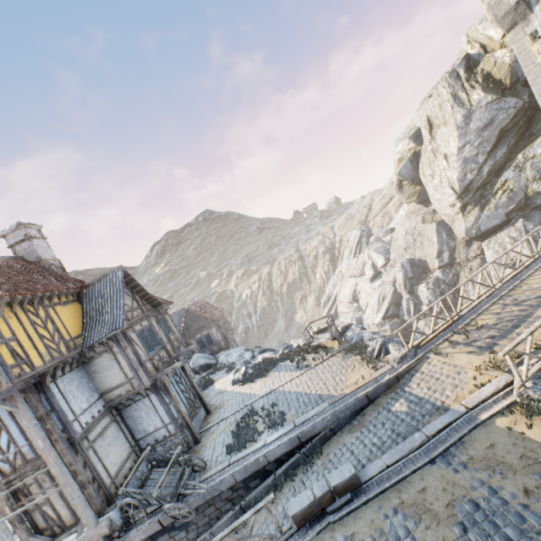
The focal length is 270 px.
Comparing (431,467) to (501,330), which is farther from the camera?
(501,330)

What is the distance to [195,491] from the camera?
10.1m

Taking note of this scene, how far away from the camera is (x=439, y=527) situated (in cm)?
568

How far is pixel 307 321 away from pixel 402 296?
20.3 meters

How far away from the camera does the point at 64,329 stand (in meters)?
12.1

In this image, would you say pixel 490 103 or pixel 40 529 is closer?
pixel 40 529

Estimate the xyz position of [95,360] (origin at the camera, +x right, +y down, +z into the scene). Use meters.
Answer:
(-8.30, 4.28, 12.87)

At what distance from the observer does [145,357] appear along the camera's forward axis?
13719mm

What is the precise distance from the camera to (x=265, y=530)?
9211mm

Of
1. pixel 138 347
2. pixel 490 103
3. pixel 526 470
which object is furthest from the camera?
pixel 490 103

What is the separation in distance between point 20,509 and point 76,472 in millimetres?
1889

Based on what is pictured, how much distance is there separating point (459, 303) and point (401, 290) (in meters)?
21.1

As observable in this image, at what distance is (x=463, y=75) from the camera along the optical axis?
22.3m

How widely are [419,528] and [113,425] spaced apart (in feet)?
41.9

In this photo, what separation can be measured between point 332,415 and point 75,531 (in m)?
10.7

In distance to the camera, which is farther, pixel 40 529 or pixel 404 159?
pixel 404 159

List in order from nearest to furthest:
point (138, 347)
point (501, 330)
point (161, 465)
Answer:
point (501, 330) → point (161, 465) → point (138, 347)

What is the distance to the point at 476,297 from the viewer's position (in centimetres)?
1255

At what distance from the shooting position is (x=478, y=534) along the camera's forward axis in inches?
207

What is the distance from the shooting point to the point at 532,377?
742 centimetres

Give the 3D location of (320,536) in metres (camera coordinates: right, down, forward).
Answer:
(1.24, 6.56, 6.68)

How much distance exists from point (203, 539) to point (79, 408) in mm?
7160

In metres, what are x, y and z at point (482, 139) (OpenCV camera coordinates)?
(17.16, -10.65, 21.92)
